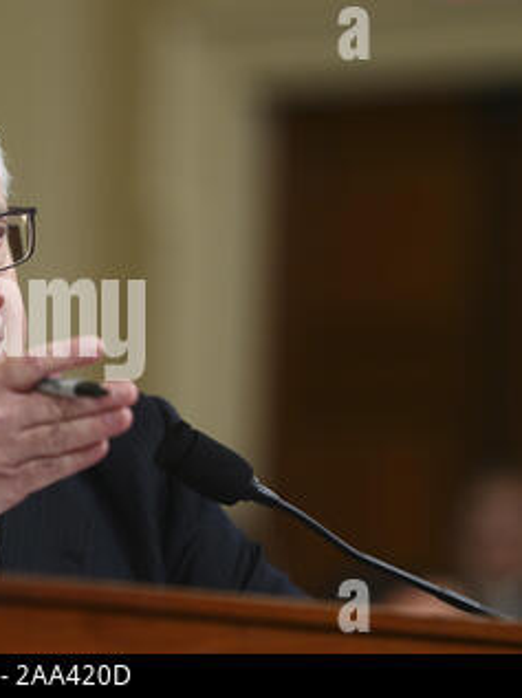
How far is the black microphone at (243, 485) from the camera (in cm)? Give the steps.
Edge pixels: (169, 425), (492, 618)
Actual size across the view: about 21.4 cm
Size in pixels = sqrt((492 - 169)^2 + (618 - 425)^2) = 376 px
Focal length: about 9030 px
Distance = focal length * actual size / size in pixels = 9030 * 21.4 / 376 = 513.9 cm
